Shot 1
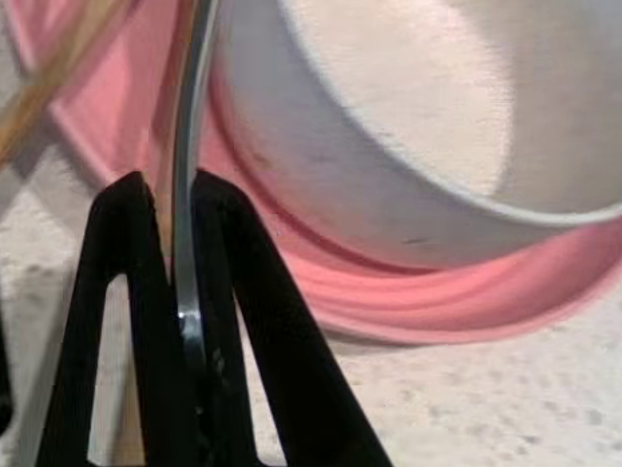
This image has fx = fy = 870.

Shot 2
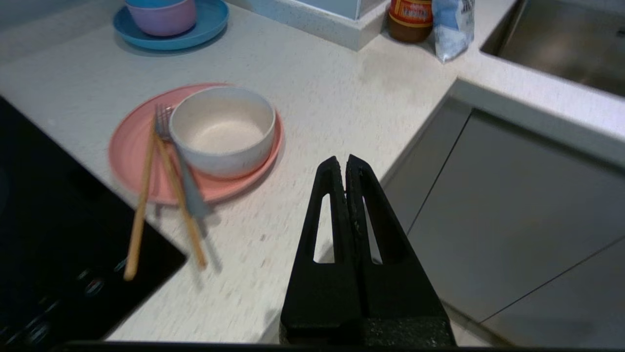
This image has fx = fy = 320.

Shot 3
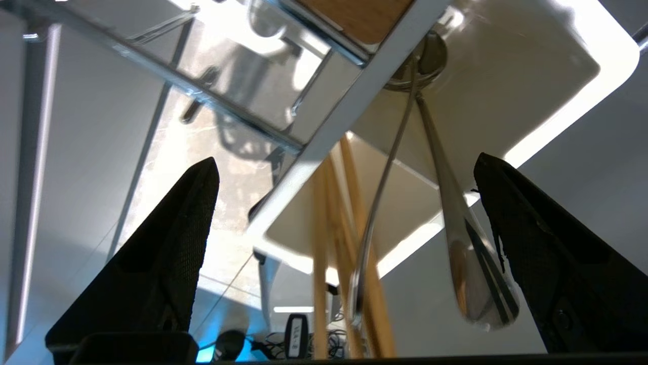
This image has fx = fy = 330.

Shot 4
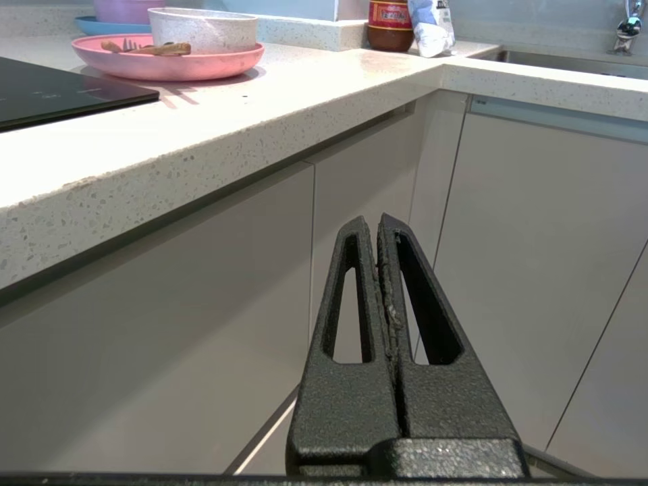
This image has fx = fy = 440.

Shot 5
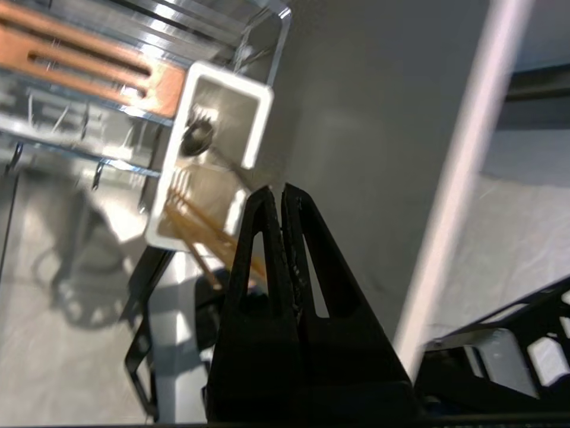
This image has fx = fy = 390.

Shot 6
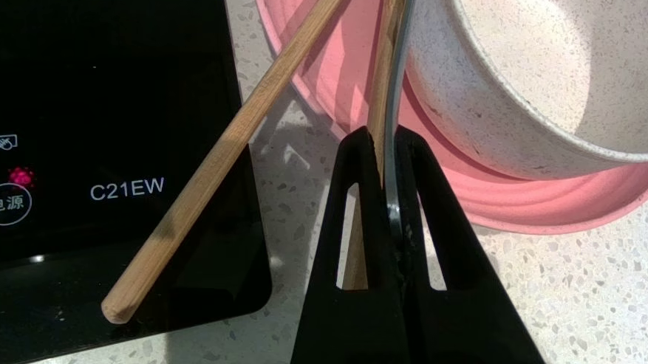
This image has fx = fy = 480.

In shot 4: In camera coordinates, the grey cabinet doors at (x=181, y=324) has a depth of 36.9 cm.
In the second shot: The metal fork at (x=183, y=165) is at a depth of 34.5 cm.
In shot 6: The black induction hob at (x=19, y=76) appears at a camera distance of 15.5 cm.
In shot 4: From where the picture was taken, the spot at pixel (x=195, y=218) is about 34.7 cm away.
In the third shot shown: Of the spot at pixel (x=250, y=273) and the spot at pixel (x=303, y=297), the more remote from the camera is the spot at pixel (x=250, y=273).
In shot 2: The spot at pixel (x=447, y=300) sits 102.2 cm from the camera.
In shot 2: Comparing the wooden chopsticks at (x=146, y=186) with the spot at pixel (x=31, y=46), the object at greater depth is the spot at pixel (x=31, y=46).
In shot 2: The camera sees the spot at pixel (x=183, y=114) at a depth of 36.2 cm.
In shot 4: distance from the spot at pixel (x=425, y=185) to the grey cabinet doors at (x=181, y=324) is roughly 56.0 cm
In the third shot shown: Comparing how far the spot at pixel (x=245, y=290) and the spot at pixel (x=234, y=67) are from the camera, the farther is the spot at pixel (x=245, y=290).
